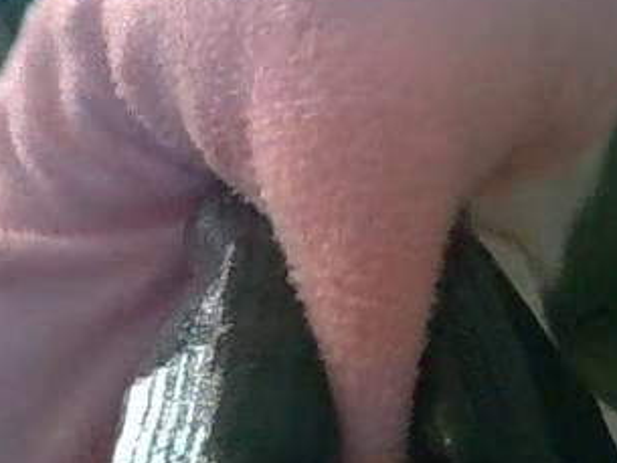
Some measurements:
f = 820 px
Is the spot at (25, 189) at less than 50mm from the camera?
no
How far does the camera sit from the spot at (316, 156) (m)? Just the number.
0.066
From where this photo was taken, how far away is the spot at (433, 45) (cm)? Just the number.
6.9
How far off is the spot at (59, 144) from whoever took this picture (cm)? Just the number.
10.0
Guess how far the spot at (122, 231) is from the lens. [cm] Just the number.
10.4
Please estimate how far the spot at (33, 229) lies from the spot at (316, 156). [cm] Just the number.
5.5
